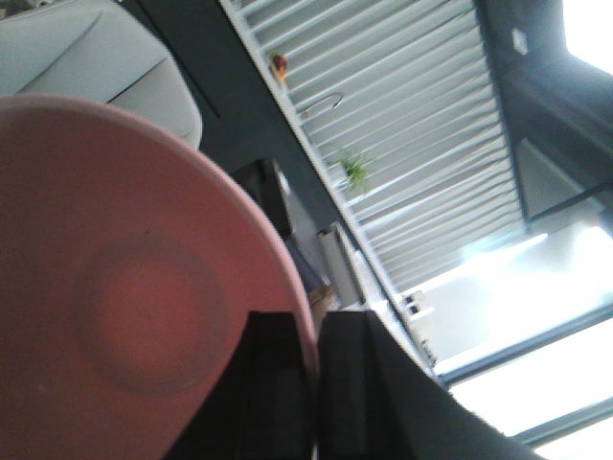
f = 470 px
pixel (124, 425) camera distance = 6.8 in.
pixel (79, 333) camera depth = 7.0 in.
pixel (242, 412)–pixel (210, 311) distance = 3.6 in.
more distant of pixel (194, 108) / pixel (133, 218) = Pixel (194, 108).
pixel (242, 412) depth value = 3.3 in.
